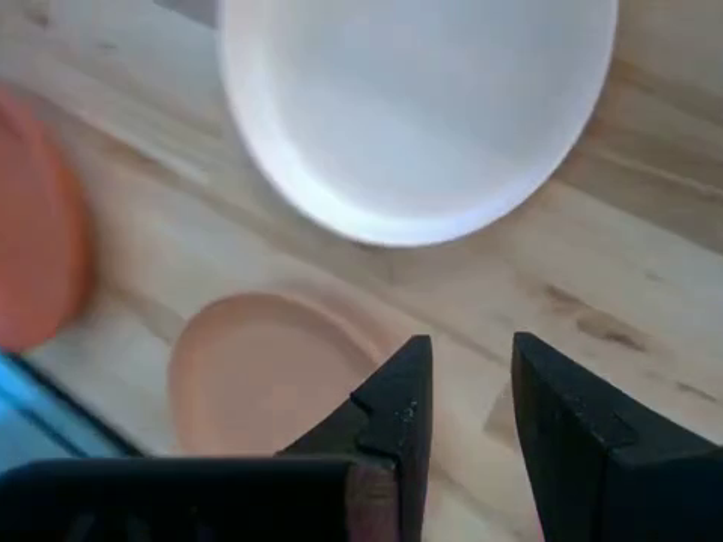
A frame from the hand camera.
end effector to the rust orange top plate at 14,255 axial: 26.2 centimetres
the rust orange top plate at 14,255 lateral displacement: left: 33.4 centimetres
